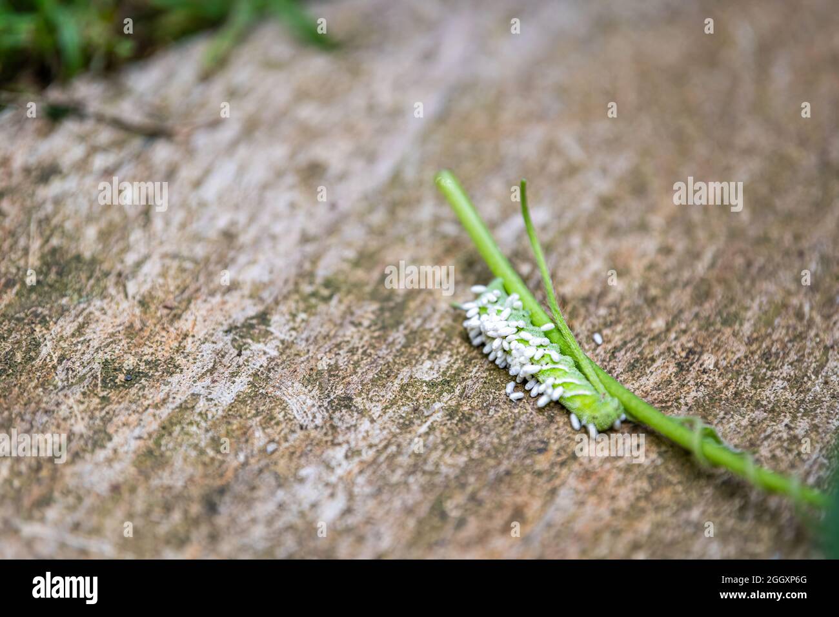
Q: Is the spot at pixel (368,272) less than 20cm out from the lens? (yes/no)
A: No
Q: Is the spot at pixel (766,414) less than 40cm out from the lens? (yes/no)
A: Yes
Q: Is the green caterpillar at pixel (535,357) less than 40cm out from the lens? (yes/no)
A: Yes
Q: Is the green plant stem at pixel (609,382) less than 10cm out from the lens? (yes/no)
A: No
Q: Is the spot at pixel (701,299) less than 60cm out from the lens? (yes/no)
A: Yes
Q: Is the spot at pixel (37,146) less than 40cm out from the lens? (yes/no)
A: Yes
